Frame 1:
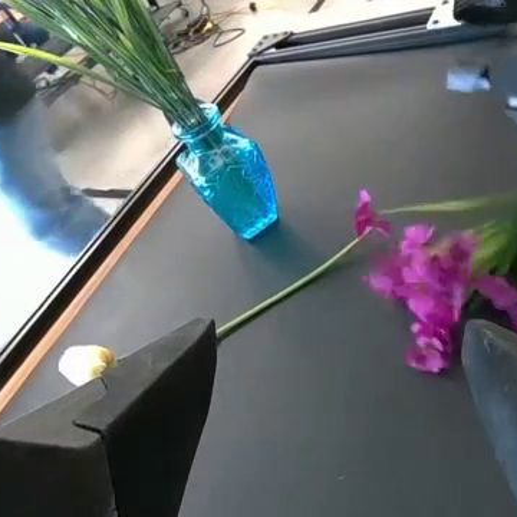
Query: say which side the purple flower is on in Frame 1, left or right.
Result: Right.
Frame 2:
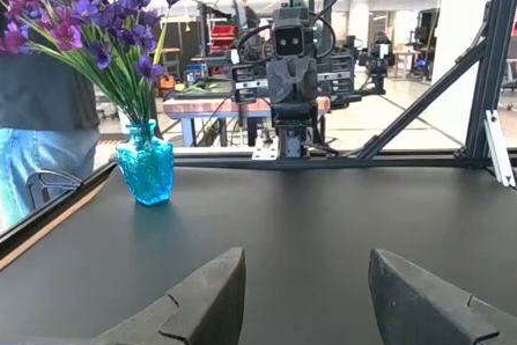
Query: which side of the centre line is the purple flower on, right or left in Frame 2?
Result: Left.
